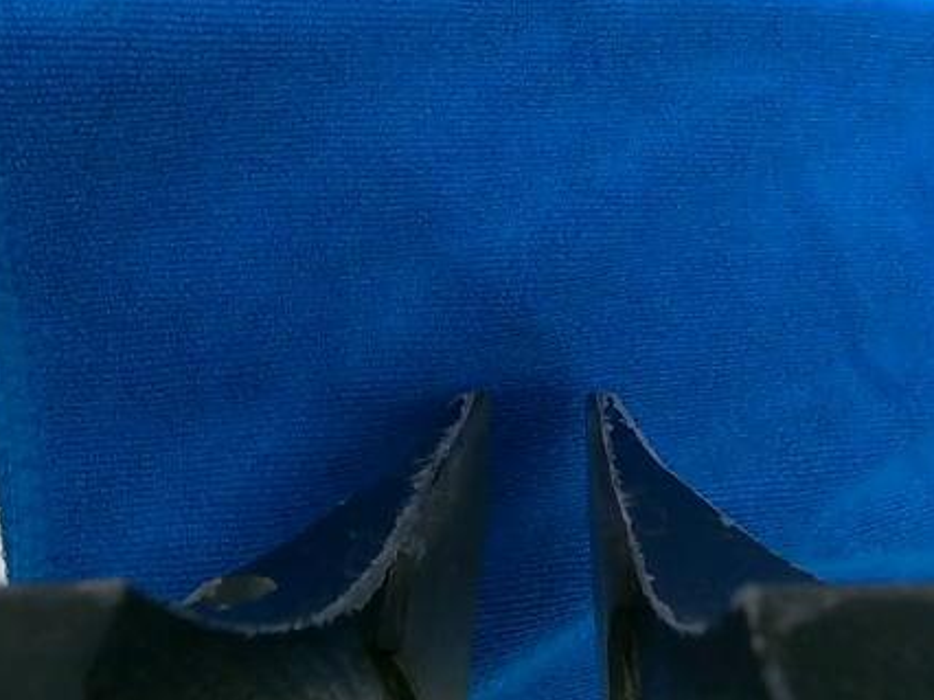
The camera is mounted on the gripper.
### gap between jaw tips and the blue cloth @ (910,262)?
90 millimeters.

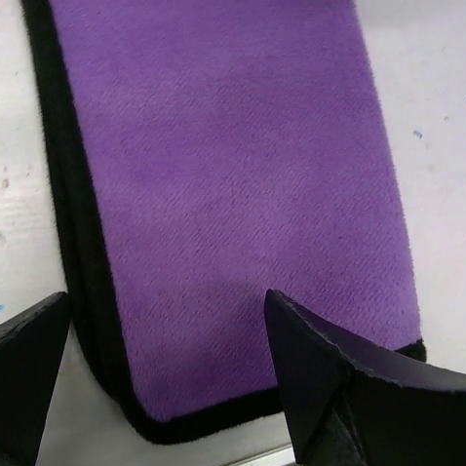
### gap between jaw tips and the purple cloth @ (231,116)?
86 millimeters.

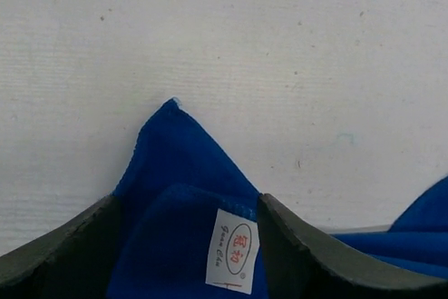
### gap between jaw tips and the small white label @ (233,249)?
40 millimeters.

